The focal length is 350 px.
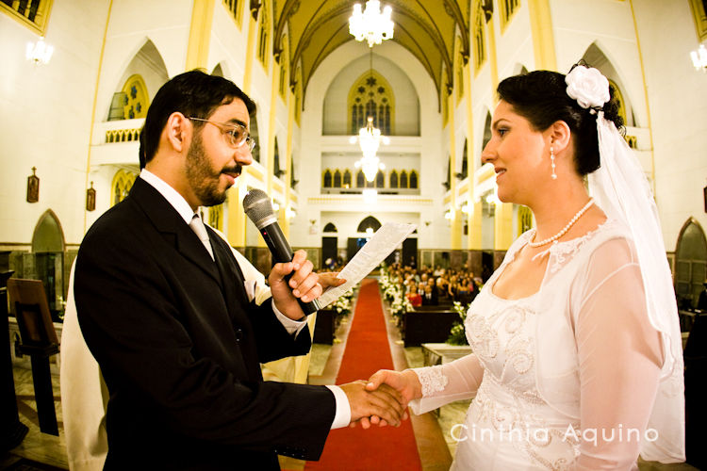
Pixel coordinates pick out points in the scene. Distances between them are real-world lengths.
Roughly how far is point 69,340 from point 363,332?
744cm

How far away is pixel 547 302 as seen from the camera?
1.15 m

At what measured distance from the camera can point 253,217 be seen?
139 cm

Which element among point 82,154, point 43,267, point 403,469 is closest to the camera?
point 403,469

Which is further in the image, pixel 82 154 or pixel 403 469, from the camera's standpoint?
pixel 82 154

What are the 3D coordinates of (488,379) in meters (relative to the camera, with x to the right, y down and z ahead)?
(0.55, 0.58, 1.40)

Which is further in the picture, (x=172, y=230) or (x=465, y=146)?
(x=465, y=146)

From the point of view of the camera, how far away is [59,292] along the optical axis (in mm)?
6305

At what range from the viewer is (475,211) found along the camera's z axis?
555 inches

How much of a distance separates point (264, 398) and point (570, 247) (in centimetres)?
111

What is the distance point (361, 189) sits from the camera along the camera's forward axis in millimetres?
23328

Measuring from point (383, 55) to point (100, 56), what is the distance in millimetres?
19801

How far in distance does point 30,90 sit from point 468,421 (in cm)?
625

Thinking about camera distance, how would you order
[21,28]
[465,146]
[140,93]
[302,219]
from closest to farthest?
[21,28], [140,93], [465,146], [302,219]

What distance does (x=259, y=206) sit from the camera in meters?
1.39

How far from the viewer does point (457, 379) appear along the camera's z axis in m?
1.57

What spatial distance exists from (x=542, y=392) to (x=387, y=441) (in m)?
2.83

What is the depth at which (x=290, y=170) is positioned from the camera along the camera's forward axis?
790 inches

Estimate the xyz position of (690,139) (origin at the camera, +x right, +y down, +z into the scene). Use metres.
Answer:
(3.36, -0.95, 3.46)

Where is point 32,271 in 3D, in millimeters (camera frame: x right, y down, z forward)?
(-4555, 515, 4914)

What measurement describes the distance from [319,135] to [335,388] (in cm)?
2280

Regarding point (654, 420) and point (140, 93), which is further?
point (140, 93)

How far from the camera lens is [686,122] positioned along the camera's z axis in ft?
11.5
